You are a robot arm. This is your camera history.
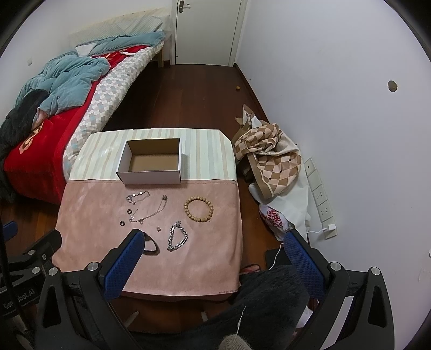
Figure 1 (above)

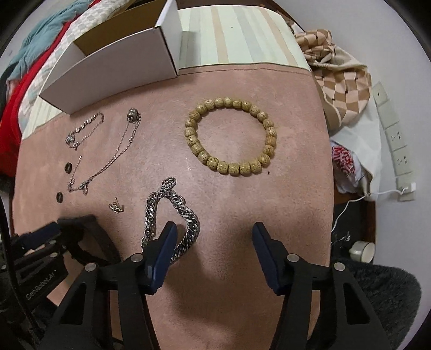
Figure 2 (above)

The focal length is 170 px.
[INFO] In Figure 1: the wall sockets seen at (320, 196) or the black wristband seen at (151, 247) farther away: The wall sockets.
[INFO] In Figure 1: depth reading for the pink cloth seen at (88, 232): 359 mm.
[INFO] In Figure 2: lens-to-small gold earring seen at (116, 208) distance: 133 mm.
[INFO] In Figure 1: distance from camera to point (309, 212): 795 mm.
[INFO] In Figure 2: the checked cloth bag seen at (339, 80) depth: 382 mm.
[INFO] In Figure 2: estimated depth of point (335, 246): 482 mm.
